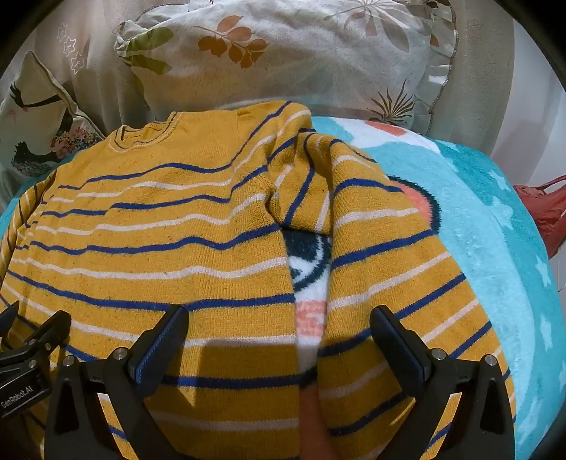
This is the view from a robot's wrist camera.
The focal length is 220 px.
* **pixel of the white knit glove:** not in frame
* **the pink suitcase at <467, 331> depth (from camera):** not in frame
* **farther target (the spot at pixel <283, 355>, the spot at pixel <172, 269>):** the spot at pixel <172, 269>
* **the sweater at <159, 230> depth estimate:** 12 cm
